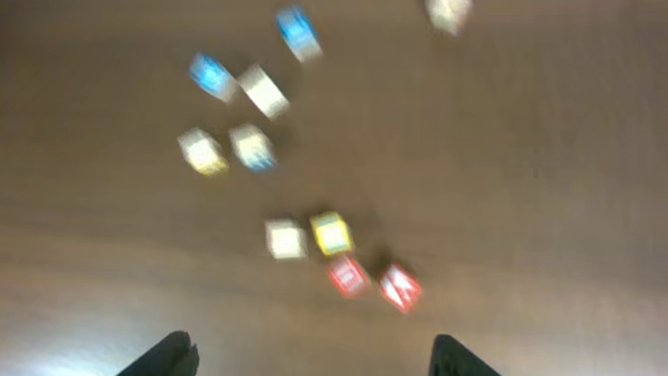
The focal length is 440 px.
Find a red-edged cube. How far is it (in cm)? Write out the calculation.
Pixel: (401, 289)
Endpoints: (387, 300), (410, 277)
Size in the image = sqrt((410 - 387)^2 + (300 - 277)^2) = 33 px
Actual size ≈ 3.4 cm
Depth = focal length * actual size / size in the image = 440 * 3.4 / 33 = 45.3 cm
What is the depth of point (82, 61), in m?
0.61
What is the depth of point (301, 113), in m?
0.52
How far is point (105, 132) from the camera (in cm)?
58.4
